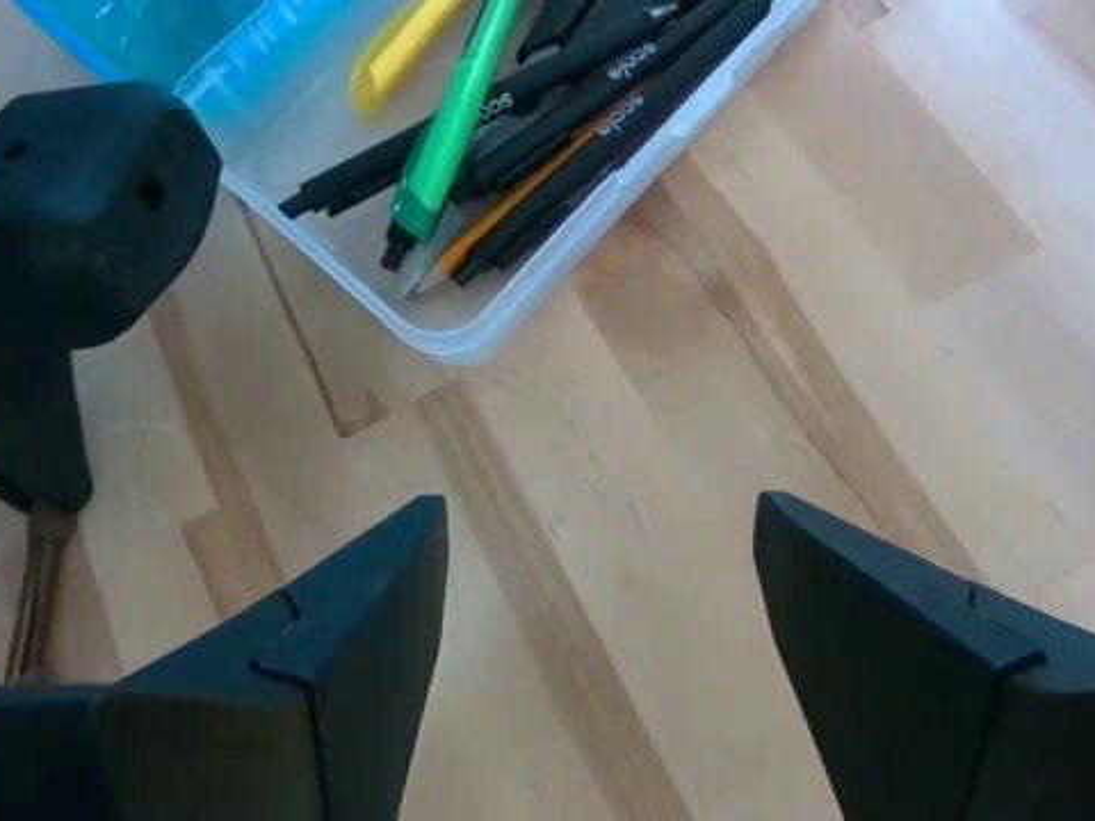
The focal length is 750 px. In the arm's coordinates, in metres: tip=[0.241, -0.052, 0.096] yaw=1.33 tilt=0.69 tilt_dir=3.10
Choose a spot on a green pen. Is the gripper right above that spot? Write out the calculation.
Green pen: pixel (450, 137)
Spot straight below the gripper: (645, 590)
Gap right in the picture ≈ -0.051 m
Gap up in the picture ≈ 0.124 m
Picture right, in the arm's axes = (cos(yaw), sin(yaw)) = (cos(1.33), sin(1.33)) = (0.238, 0.971)
Picture up, in the arm's axes = (-sin(yaw), cos(yaw)) = (-0.971, 0.238)
Move = gap right · picture right + gap up · picture up = -0.051 · (0.238, 0.971) + 0.124 · (-0.971, 0.238) = (-0.133, -0.020) m
Goal = tip + move = (0.241, -0.052) + (-0.133, -0.020) = (0.108, -0.072) m
Length of the move = √((-0.133)² + (-0.020)²) = 0.134 m
Lined up (within 0.02 m)? 0.134 ≥ 0.02, so no
